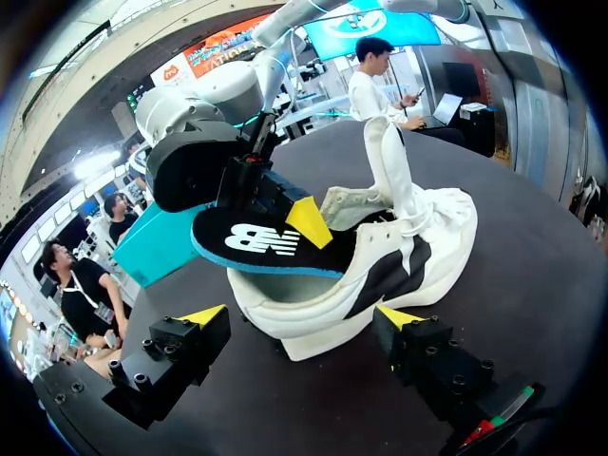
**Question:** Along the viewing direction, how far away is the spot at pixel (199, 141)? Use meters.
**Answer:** 0.132m

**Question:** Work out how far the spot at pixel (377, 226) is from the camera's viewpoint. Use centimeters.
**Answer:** 13.8cm

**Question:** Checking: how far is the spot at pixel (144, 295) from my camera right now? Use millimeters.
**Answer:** 400mm

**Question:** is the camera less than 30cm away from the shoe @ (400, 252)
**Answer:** yes

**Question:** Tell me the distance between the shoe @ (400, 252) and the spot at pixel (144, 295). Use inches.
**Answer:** 23.0in

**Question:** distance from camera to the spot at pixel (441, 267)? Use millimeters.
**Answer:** 153mm

